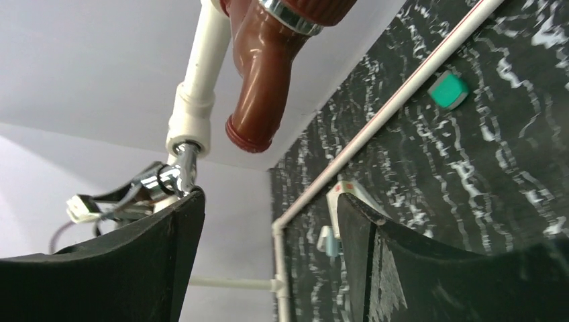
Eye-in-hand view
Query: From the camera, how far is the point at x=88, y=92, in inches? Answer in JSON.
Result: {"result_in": 31.2}
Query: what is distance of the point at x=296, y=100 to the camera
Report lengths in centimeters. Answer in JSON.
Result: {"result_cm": 84.6}
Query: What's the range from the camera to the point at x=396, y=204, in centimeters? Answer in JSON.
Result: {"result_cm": 51.8}
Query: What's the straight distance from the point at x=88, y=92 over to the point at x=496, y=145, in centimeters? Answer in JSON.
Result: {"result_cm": 93.4}
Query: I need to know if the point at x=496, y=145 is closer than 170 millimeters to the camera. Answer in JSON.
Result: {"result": false}
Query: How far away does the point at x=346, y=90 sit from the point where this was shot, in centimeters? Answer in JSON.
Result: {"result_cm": 75.0}
